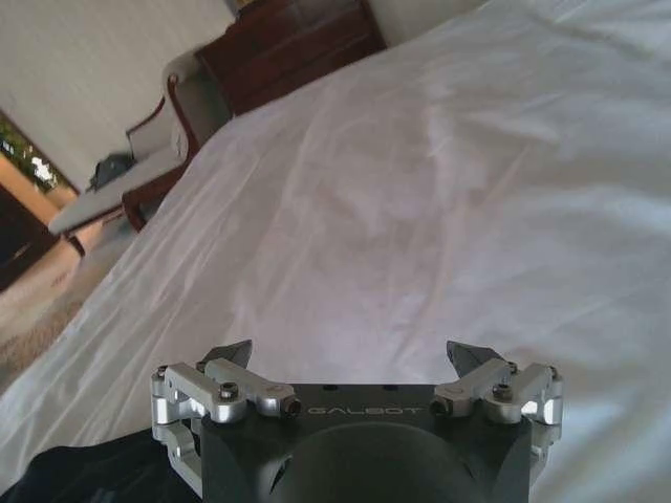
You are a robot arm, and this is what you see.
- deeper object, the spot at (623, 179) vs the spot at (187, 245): spot at (187, 245)
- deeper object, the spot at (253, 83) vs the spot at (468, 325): spot at (253, 83)
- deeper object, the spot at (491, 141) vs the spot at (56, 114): spot at (56, 114)
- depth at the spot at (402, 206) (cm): 51.0
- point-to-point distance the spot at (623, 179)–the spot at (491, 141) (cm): 17.1
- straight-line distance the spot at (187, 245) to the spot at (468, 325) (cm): 56.5
